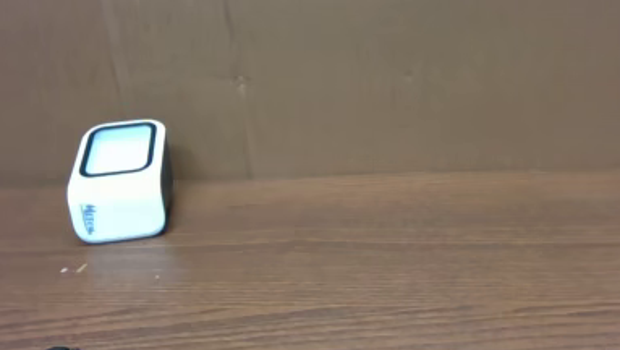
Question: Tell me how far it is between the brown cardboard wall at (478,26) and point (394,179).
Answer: 7.5 inches

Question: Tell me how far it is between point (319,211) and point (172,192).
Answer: 6.8 inches

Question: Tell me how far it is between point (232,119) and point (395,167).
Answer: 8.0 inches

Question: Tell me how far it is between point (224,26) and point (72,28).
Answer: 7.0 inches

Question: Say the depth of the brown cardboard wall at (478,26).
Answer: 21.6 inches

